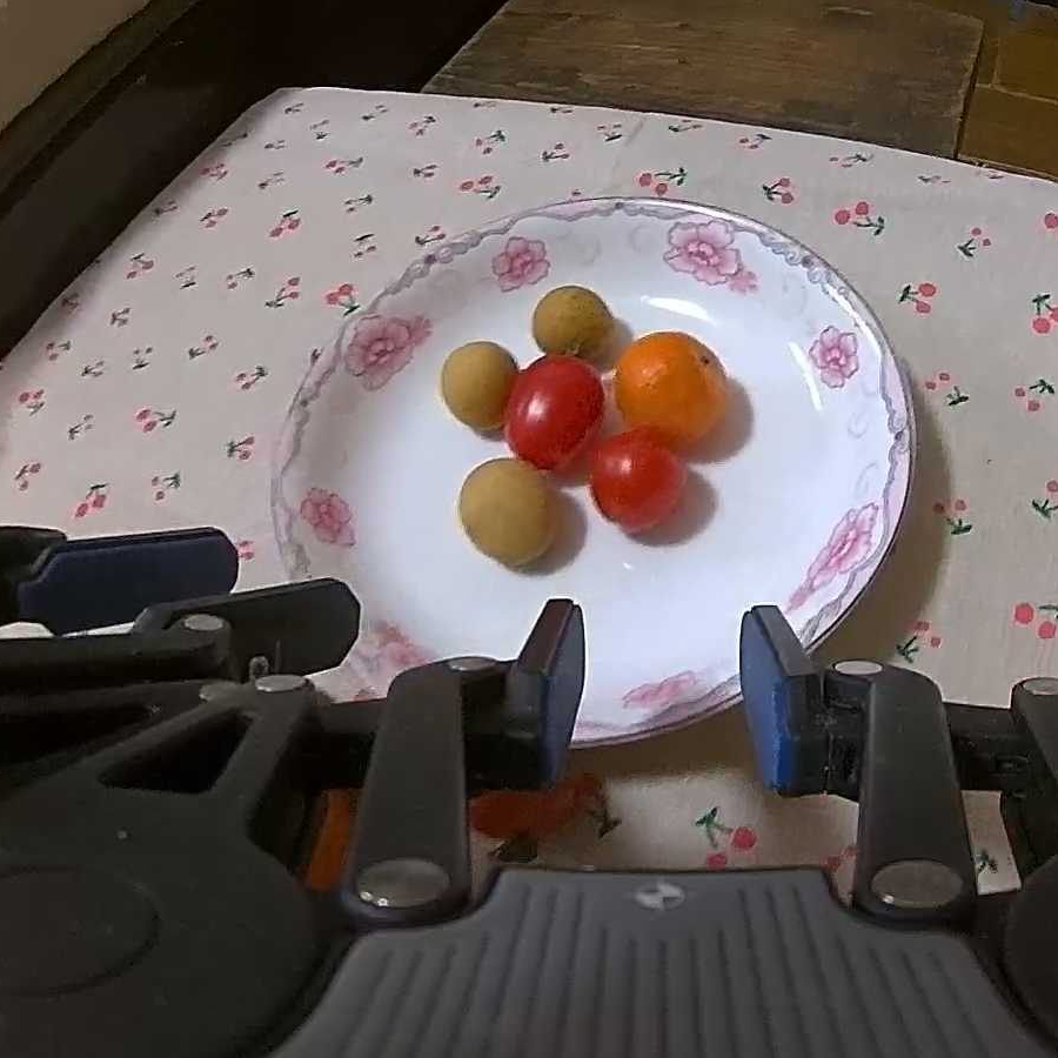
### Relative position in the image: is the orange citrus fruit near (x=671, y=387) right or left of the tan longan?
right

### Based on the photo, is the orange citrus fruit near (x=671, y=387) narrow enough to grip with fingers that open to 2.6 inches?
yes

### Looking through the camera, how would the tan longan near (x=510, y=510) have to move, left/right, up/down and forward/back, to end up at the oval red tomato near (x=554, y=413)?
0 inches right / 1 inch up / 1 inch forward

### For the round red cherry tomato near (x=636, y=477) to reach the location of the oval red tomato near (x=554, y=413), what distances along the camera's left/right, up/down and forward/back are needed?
1 inch left / 1 inch up / 1 inch forward

